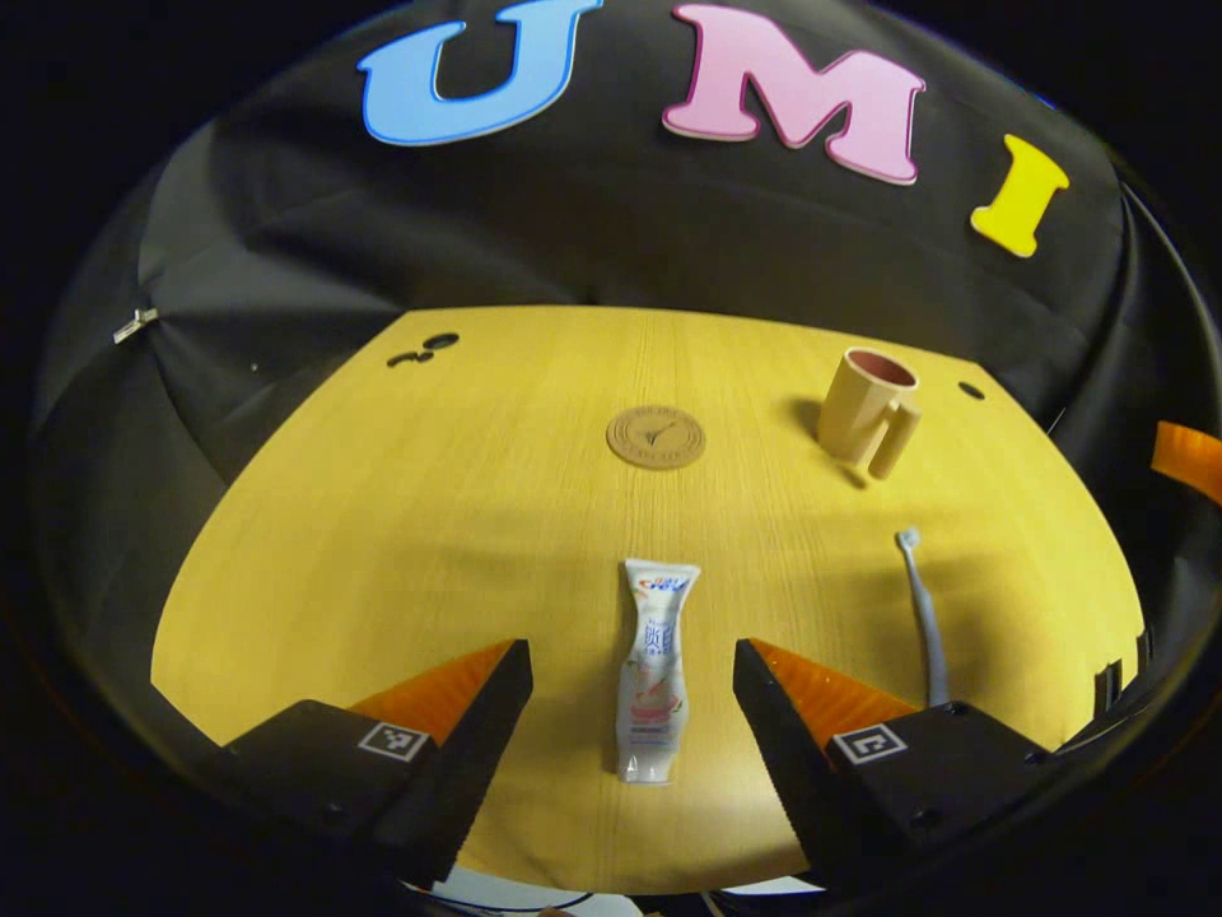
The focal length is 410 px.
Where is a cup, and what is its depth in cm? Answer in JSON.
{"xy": [867, 415], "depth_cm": 31.9}
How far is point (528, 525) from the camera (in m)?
0.281
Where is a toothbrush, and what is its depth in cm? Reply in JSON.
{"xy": [912, 533], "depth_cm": 29.0}
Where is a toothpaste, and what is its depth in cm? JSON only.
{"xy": [652, 704], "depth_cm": 17.7}
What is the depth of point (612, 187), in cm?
40.6
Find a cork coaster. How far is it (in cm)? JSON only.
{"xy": [657, 437], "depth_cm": 36.4}
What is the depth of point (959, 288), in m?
0.451
